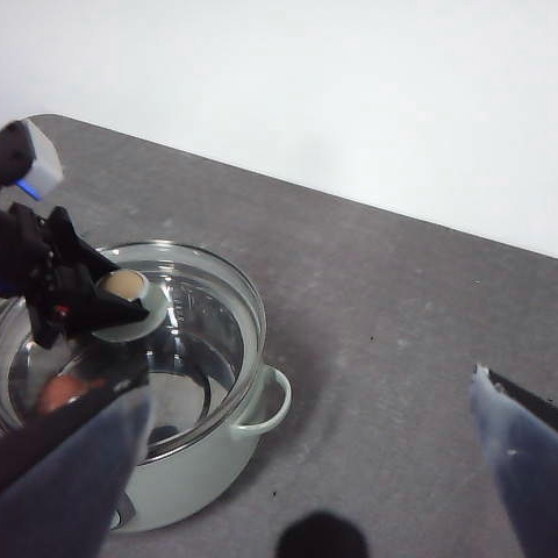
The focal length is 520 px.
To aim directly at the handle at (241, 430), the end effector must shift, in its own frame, down.
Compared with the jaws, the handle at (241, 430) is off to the left.
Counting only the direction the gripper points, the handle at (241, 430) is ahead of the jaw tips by 25cm.
